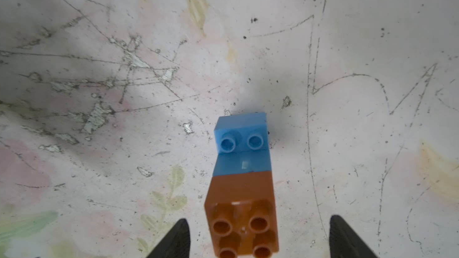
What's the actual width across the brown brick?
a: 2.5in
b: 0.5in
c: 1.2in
c
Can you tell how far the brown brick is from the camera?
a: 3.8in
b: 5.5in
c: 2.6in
a
